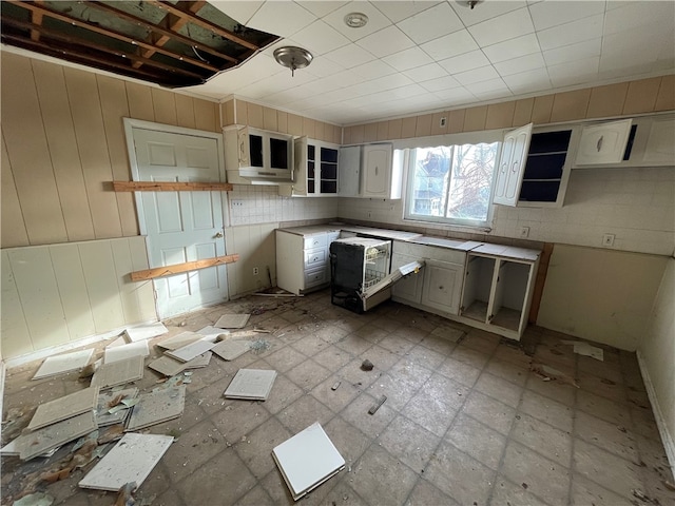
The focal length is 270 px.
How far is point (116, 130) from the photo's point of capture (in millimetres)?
2623

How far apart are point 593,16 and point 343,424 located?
291 cm

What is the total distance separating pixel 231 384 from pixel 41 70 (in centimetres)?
294

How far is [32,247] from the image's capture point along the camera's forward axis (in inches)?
91.6

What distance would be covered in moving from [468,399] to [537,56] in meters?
2.66

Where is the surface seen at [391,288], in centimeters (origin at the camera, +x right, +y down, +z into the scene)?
(74, 48, 375)

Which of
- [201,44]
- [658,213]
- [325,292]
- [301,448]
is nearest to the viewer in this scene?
[301,448]

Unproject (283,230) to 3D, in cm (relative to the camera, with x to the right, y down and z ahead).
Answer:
(-80, -33, 401)

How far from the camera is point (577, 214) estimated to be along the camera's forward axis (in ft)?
9.34

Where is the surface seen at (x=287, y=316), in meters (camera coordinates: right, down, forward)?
(-0.61, 0.77, 3.32)

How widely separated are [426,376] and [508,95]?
3.01 m

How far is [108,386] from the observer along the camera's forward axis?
83.7 inches

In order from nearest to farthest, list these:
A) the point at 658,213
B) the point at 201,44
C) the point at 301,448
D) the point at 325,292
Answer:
the point at 301,448 < the point at 201,44 < the point at 658,213 < the point at 325,292

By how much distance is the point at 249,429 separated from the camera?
1795mm

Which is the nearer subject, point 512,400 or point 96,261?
point 512,400

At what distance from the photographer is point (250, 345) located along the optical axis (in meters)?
2.73

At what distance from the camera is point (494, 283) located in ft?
9.61

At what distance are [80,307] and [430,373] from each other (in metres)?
3.33

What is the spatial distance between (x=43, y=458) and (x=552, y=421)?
10.6 ft

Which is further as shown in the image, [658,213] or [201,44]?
[658,213]

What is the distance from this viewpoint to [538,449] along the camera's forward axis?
170cm

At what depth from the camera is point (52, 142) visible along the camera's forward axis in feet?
7.61

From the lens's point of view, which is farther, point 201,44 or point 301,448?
point 201,44
